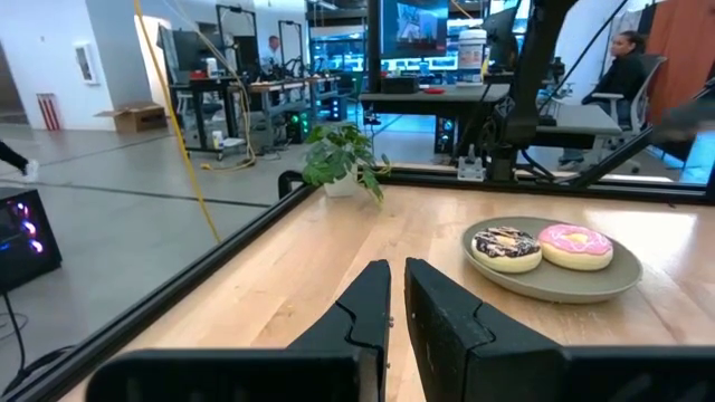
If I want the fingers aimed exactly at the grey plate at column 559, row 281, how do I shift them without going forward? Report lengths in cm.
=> Right by 20.6 cm and down by 15.8 cm
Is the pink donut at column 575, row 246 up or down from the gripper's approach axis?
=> Down
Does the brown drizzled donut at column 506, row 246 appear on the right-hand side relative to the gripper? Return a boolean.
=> True
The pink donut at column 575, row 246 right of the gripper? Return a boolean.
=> True
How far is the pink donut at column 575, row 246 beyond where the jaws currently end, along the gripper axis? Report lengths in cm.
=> 27.5 cm
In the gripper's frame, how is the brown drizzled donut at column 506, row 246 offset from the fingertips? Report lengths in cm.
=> Right by 15.8 cm, down by 13.3 cm and forward by 28.1 cm
